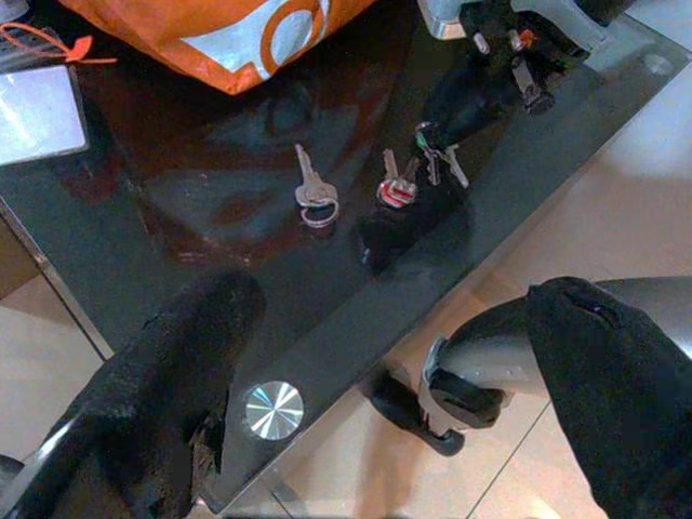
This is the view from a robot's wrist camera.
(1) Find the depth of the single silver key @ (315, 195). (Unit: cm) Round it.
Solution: 29 cm
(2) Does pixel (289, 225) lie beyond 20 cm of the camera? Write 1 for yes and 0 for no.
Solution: 1
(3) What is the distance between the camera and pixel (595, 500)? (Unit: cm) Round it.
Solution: 8 cm
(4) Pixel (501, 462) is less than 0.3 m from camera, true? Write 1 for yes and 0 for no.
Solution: 0
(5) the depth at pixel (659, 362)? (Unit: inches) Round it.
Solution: 3 in
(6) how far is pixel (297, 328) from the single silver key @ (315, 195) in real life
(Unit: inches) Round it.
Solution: 4 in
